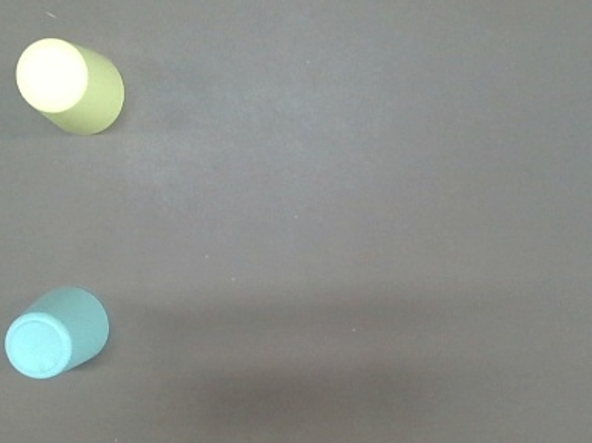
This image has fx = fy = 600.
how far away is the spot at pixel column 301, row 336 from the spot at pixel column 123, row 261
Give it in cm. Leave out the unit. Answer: 18.3
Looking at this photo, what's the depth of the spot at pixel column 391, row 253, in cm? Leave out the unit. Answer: 56.1
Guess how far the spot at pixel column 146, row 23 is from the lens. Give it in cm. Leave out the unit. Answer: 54.2
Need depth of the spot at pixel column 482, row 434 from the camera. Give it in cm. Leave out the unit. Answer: 57.3
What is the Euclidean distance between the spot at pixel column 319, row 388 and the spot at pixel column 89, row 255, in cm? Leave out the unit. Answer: 25.4
